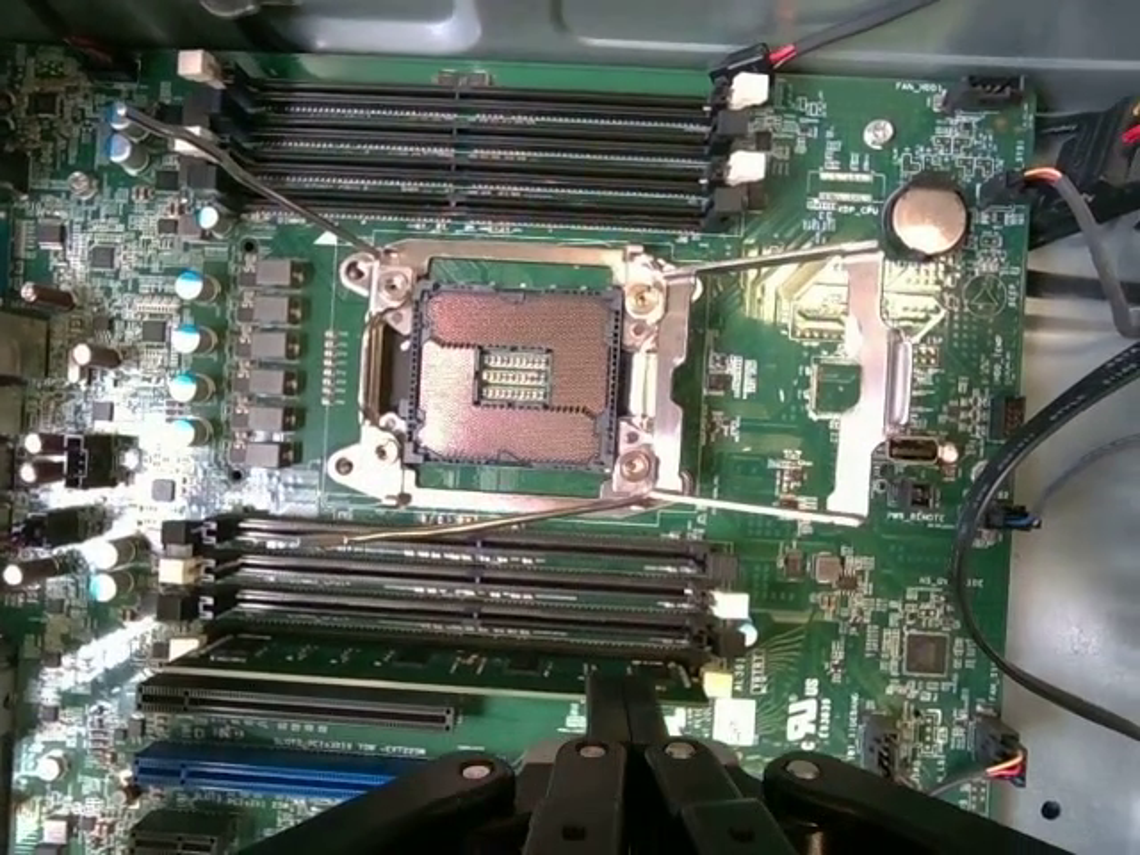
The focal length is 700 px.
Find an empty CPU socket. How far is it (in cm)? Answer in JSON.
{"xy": [508, 373], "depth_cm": 20.0}
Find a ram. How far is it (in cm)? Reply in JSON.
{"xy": [408, 663], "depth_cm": 18.4}
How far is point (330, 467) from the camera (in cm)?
20.1
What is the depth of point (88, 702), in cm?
20.5
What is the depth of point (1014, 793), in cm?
21.1
